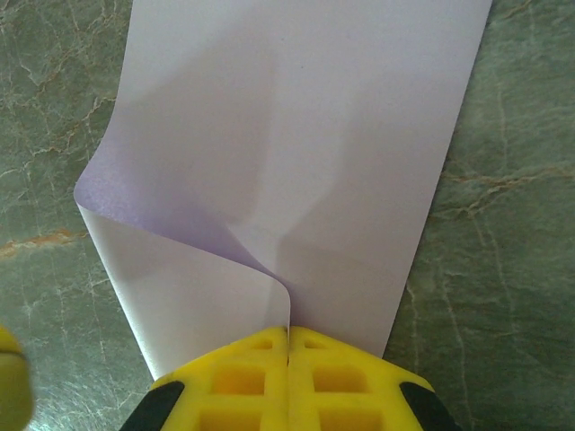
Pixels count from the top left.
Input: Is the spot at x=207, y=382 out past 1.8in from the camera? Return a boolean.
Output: True
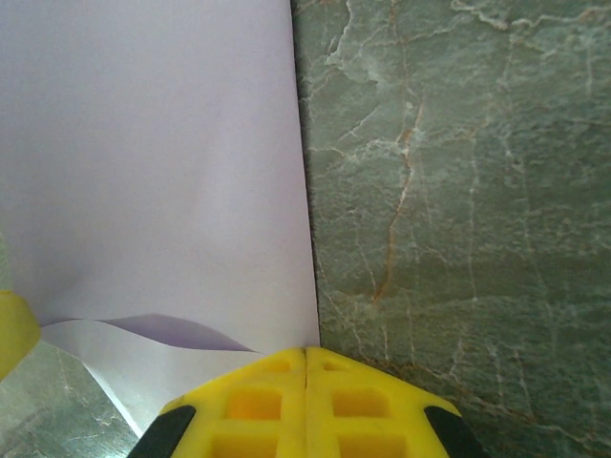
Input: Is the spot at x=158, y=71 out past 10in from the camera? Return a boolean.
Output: False
